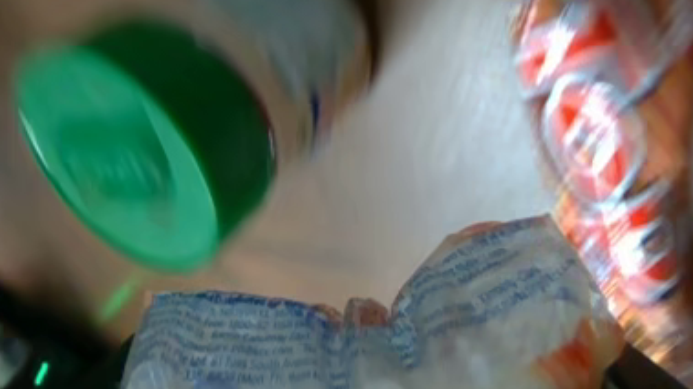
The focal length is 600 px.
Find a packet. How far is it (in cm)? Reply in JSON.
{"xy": [447, 380], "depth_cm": 6.9}
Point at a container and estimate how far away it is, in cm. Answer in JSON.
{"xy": [174, 106], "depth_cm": 12.8}
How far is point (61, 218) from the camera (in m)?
0.361
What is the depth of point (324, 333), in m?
0.074
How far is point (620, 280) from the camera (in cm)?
16.5
